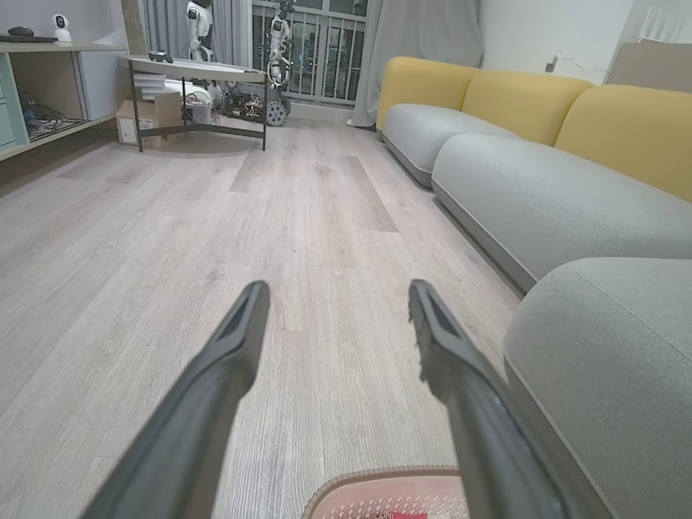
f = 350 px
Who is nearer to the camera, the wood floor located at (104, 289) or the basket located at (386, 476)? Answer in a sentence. In the depth comparison of the wood floor located at (104, 289) and the basket located at (386, 476), the closer one is the basket.
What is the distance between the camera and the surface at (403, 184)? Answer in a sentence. From the lens, the surface at (403, 184) is about 200.4 centimeters away.
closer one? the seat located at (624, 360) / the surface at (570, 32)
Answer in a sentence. Between the seat located at (624, 360) and the surface at (570, 32), the one more in the foreground is the seat located at (624, 360).
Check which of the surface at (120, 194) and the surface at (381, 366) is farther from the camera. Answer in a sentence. Comparing how far the surface at (120, 194) and the surface at (381, 366) are from the camera, the farther is the surface at (120, 194).
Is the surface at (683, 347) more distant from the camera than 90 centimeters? no
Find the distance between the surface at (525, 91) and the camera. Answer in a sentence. The distance from the camera to the surface at (525, 91) is 204.1 centimeters.
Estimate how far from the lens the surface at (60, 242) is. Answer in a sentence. Relative to the camera, the surface at (60, 242) sits at a depth of 106.7 centimeters.
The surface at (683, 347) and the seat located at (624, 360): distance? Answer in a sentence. Going straight from the surface at (683, 347) to the seat located at (624, 360) covers 6.8 centimeters.
